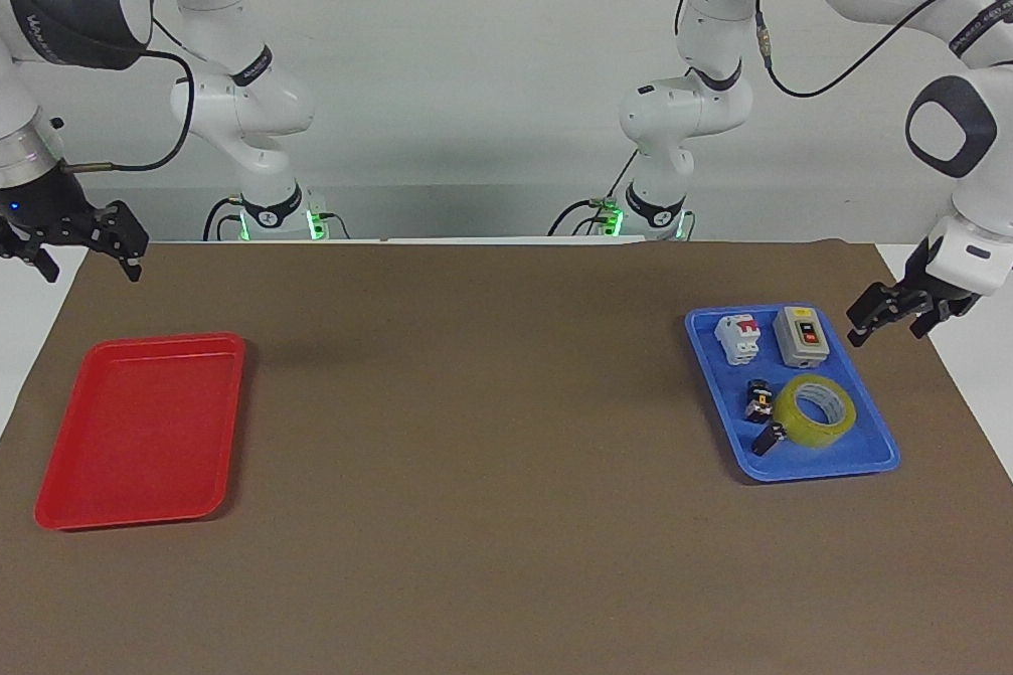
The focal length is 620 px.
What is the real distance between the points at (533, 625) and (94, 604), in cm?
58.9
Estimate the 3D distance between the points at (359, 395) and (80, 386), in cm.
44.9
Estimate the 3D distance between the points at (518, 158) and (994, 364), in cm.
124.0
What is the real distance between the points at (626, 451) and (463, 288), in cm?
43.3
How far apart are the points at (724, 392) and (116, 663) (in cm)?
96.9
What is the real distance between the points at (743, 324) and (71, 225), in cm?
96.3
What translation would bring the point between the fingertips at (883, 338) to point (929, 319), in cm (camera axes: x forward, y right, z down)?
-2.2, 4.3, -2.4
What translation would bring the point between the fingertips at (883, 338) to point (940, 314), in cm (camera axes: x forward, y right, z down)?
-5.6, 3.1, -2.7
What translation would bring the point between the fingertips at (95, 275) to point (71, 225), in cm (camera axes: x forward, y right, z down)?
-8.2, 2.6, -3.9
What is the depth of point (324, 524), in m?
0.900
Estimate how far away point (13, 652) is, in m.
0.794
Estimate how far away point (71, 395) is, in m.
0.992
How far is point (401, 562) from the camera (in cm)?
86.9
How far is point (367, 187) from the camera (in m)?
1.890
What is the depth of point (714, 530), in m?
0.905
